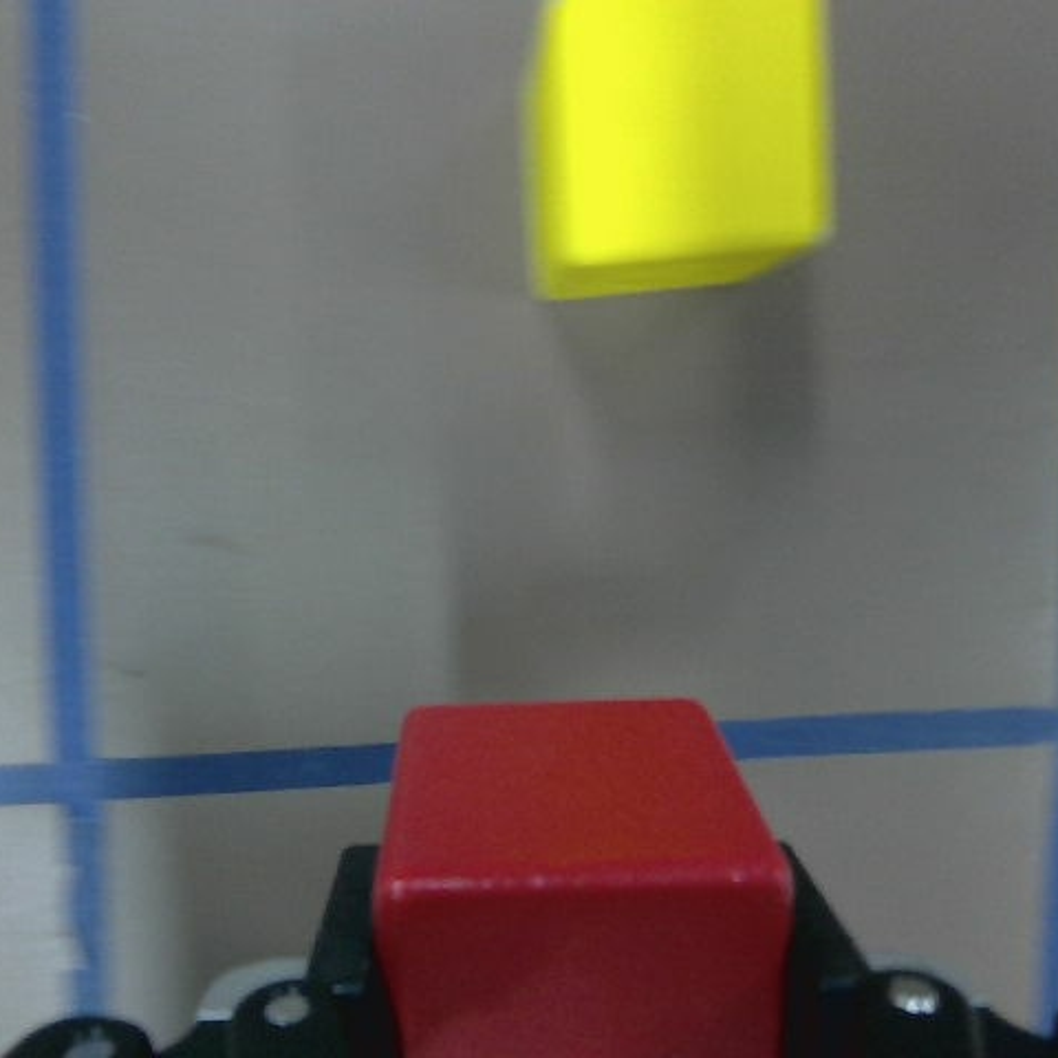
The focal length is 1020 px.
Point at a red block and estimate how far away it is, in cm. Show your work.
Pixel: (583, 887)
Endpoints: (378, 879), (790, 879)
Size in pixels = 790 - 378 = 412 px
True size ≈ 5.1 cm
Depth = focal length · true size / size in pixels = 1020 · 5.1 / 412 = 12.6 cm
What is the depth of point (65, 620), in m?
0.237
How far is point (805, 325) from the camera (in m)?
0.240
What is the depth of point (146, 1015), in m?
0.246
